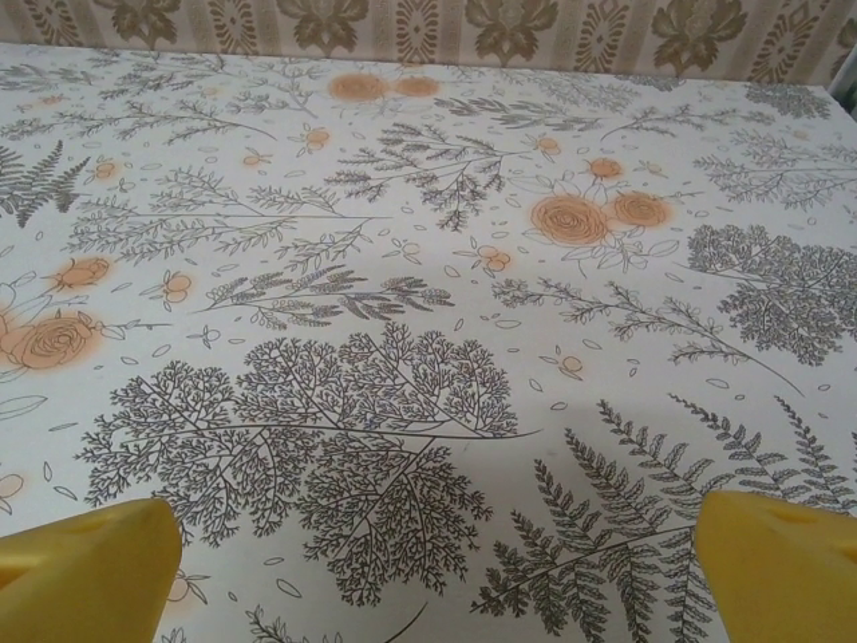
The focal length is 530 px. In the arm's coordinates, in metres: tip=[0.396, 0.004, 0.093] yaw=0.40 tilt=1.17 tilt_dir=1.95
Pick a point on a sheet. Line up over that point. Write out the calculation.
Sheet: at (435, 335)
Going straight down, the gripper lands at: (428, 622)
Gap right in the image ≈ 0.005 m
Gap up in the image ≈ 0.107 m
Image right, in the arm's axes = (cos(yaw), sin(yaw)) = (cos(0.40), sin(0.40)) = (0.921, 0.389)
Image up, in the arm's axes = (-sin(yaw), cos(yaw)) = (-0.389, 0.921)
Move = gap right * image right + gap up * image up = 0.005 * (0.921, 0.389) + 0.107 * (-0.389, 0.921) = (-0.037, 0.100) m
Target = tip + move = (0.396, 0.004) + (-0.037, 0.100) = (0.359, 0.104) m
Length of the move = sqrt((-0.037)^2 + 0.100^2) = 0.107 m
Lined up before the move (within 0.02 m)? 0.107 >= 0.02, so no
